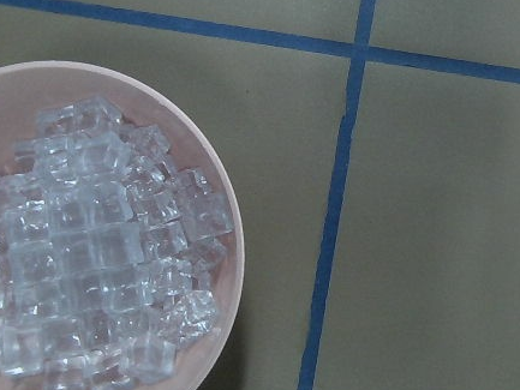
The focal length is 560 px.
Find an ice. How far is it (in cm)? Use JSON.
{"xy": [65, 389], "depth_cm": 31.8}
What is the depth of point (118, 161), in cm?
31.9
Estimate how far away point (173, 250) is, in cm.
32.7
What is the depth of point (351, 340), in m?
0.370
